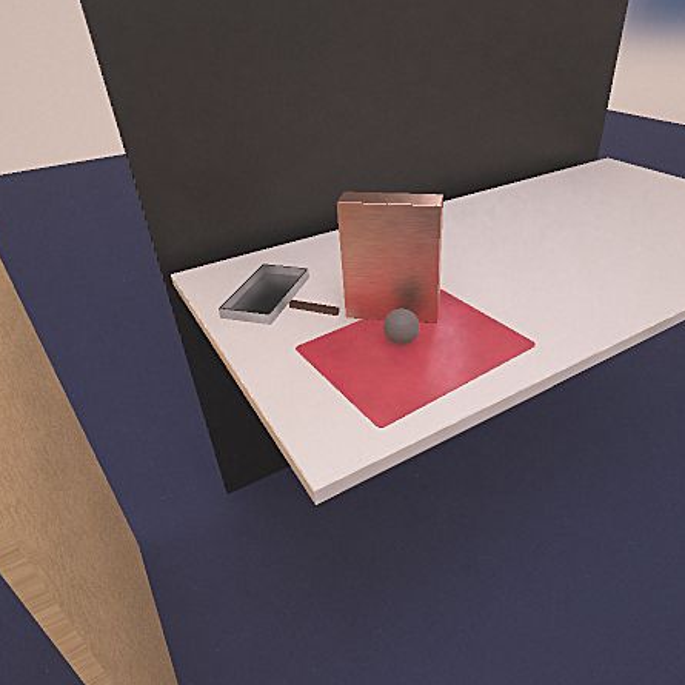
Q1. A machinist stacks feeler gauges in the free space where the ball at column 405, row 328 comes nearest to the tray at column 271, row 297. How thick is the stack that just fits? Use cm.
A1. around 20cm

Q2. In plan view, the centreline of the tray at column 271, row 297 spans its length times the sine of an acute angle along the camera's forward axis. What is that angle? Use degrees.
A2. around 71°

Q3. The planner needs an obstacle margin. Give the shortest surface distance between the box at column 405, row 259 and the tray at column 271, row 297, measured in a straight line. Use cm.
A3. around 12cm

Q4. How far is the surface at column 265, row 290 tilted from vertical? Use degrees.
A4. around 90°

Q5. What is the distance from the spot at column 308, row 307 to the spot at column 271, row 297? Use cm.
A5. around 9cm

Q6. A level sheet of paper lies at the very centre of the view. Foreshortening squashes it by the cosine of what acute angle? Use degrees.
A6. around 55°

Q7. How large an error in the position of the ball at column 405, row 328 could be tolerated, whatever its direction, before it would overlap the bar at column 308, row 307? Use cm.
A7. around 11cm

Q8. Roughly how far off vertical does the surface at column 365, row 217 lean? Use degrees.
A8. around 0°

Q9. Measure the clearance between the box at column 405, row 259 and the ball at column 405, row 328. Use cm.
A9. around 3cm

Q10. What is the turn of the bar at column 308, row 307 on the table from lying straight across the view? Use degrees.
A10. around 23°

